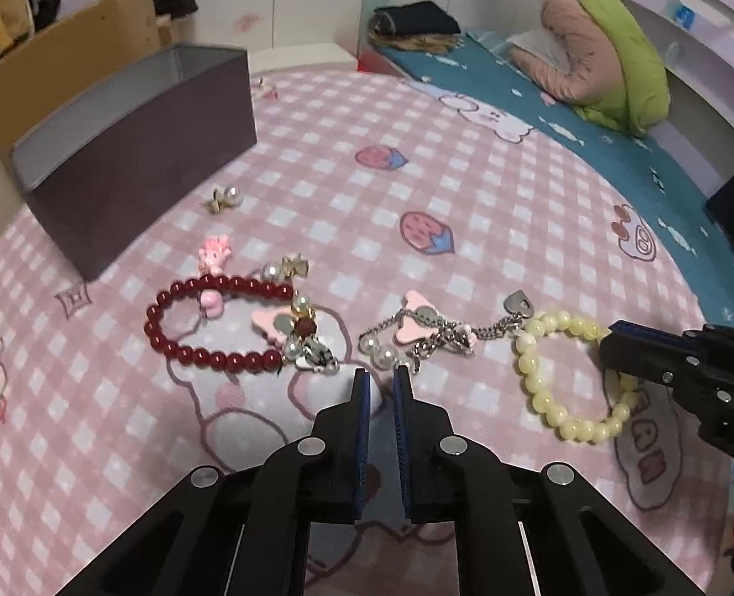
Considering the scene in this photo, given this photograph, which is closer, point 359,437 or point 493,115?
point 359,437

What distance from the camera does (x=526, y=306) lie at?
157 millimetres

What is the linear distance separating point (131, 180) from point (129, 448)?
0.13 metres

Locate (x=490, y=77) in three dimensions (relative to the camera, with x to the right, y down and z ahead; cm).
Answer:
(45.7, -83.3, 102.8)

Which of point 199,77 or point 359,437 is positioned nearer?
point 359,437

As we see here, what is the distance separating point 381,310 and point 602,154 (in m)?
1.13

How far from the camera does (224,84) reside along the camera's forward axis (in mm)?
153

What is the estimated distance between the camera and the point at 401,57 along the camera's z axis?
3.369 ft

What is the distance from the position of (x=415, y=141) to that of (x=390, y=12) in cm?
125.2

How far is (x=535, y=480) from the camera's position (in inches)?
2.45

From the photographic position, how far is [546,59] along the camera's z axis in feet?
3.30

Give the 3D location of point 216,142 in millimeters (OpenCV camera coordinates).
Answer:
(-90, -93, 175)

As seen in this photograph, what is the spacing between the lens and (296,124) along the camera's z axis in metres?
0.22

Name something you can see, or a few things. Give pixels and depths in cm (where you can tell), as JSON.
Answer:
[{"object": "pink charm", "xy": [215, 252], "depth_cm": 15.0}, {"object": "pearl earring", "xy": [224, 198], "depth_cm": 17.0}, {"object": "dark red bead bracelet", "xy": [157, 337]}, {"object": "silver chain bracelet", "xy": [426, 330]}, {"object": "pale yellow bead bracelet", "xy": [541, 400]}, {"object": "pink checked cloth", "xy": [494, 196], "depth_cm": 19.8}]

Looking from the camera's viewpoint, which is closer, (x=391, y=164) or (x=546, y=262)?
(x=546, y=262)

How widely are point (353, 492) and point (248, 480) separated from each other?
0.03m

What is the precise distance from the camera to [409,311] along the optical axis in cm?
14.9

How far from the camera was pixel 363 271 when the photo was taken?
15.9cm
